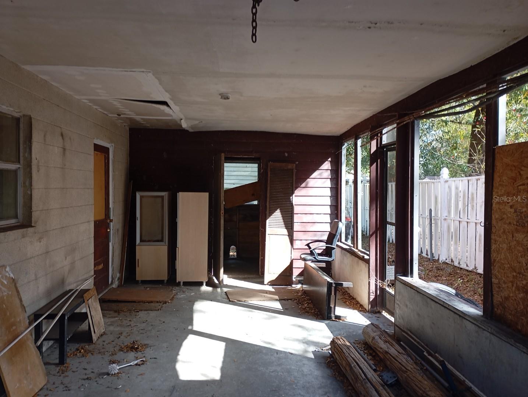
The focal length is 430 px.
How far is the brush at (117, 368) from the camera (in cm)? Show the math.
Edges: (108, 367), (146, 360)
True span parallel to the image plane ≈ 32.5 cm
Span in pixels = √((146 − 108)² + (367 − 360)²) = 39 px
Distance = focal length × true span ÷ span in pixels = 430 × 32.5 ÷ 39 = 358.3 cm
